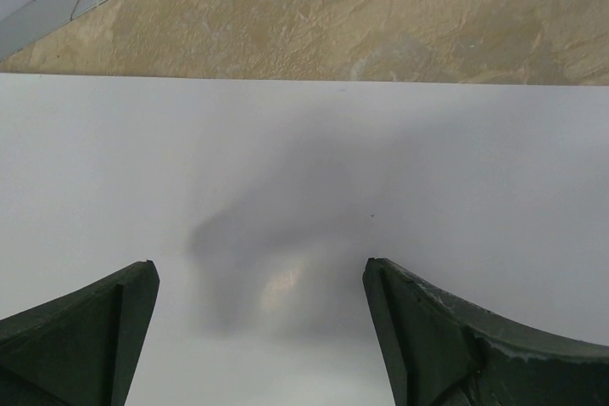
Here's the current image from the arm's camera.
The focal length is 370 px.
what sideways move puts the gripper in line with the white sheet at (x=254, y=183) in centimetres? Number only. Positive means right.
-0.4
How far must the jaws travel forward to reach the level of the white sheet in centimetres? Number only.
3.7
